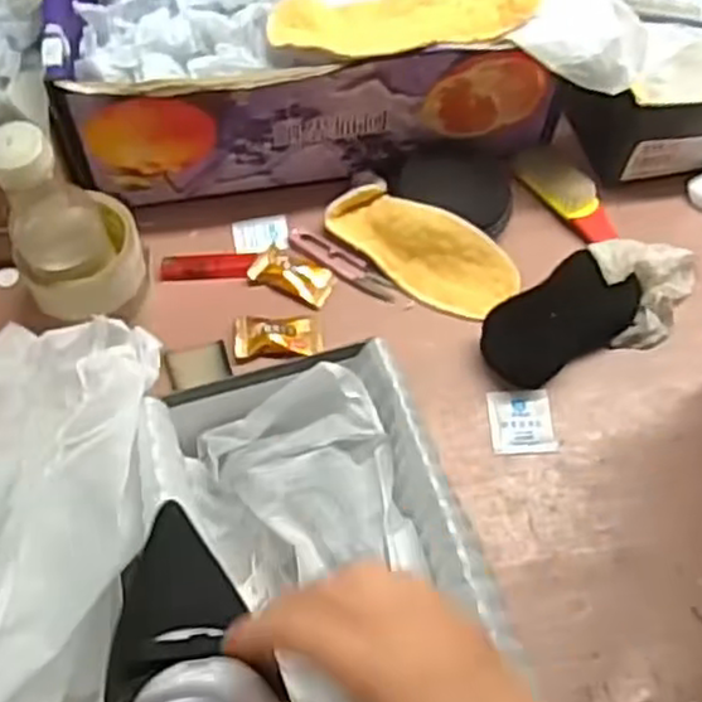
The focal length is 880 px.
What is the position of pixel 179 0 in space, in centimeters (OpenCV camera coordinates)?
(-13.3, -27.1, 66.3)

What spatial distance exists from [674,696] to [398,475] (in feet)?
0.705

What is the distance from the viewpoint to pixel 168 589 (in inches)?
15.44

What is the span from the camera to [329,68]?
0.621 m

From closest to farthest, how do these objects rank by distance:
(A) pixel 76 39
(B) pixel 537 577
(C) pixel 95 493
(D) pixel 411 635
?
1. (D) pixel 411 635
2. (C) pixel 95 493
3. (B) pixel 537 577
4. (A) pixel 76 39

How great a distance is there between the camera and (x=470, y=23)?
638 mm

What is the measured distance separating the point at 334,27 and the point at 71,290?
0.883ft

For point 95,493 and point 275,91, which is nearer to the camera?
point 95,493

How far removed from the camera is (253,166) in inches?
28.00

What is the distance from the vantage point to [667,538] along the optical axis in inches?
23.89

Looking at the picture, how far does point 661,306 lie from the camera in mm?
671

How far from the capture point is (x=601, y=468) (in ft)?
2.074

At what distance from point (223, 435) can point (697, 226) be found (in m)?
0.435

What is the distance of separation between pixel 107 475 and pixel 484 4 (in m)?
0.429

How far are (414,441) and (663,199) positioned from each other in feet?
1.180

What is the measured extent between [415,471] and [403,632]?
22.3cm

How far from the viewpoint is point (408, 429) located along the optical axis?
54.0cm

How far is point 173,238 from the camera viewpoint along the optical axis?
2.360 ft

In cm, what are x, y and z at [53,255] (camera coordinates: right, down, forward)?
(-21.1, -6.8, 61.3)

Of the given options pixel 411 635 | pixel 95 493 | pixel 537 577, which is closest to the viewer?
pixel 411 635

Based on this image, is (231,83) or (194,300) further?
(194,300)

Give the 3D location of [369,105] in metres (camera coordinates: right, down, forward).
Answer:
(0.014, -0.191, 0.673)

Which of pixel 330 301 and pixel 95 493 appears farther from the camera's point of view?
pixel 330 301
